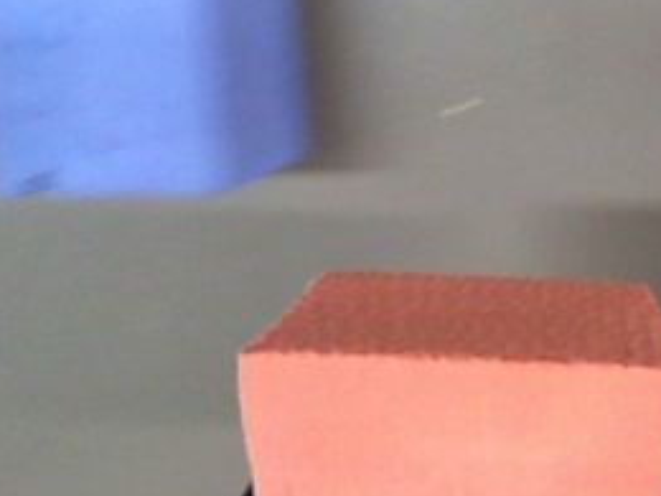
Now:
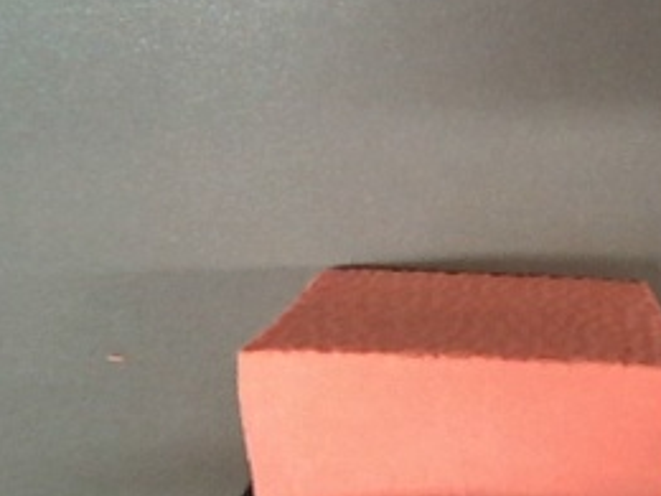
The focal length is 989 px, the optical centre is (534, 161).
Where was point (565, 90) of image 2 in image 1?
[231, 240]
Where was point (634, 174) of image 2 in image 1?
[273, 291]
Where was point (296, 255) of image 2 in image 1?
[81, 330]
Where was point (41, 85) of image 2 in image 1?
out of view
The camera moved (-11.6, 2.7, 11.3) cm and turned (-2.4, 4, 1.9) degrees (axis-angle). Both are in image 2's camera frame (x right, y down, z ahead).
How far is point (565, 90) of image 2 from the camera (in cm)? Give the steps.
In image 1: (231, 240)
Lens distortion: small
Corrected for the turn = (231, 240) rotated by (2.4, -4, -1.9) degrees = (157, 211)
Shift in x = 157 - 565 = -408 px
Pixels from centre = 157 - 534 = -377 px
Depth = (focal length * move right - pixels from centre * move ahead) / shift = (989 * (-11.6) - (-377) * 11.3) / (-408) = (-11472.4 - (-4260.1)) / (-408) = -7212.3 / (-408) = 17.7 cm
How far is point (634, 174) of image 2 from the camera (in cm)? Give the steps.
In image 1: (273, 291)
Lens distortion: small
Corrected for the turn = (273, 291) rotated by (2.4, -4, -1.9) degrees = (203, 261)
Shift in x = 203 - 634 = -431 px
Pixels from centre = 203 - 534 = -331 px
Depth = (focal length * move right - pixels from centre * move ahead) / shift = (989 * (-11.6) - (-331) * 11.3) / (-431) = (-11472.4 - (-3740.3)) / (-431) = -7732.1 / (-431) = 17.9 cm
